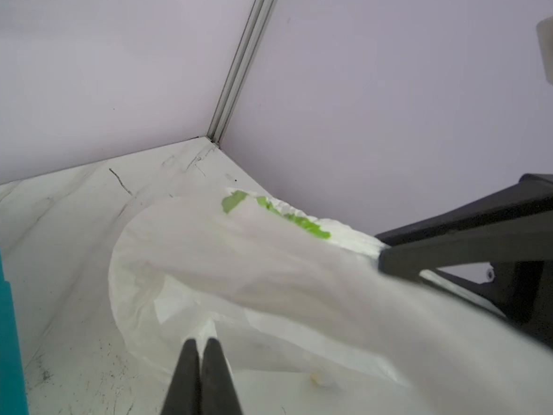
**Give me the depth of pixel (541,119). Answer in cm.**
~51.5cm

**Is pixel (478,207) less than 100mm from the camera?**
no

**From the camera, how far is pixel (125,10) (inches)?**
~15.8in

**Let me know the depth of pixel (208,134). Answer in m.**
~0.776m

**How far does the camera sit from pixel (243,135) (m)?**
~0.758m

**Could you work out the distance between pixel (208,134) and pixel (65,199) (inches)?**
~16.5in

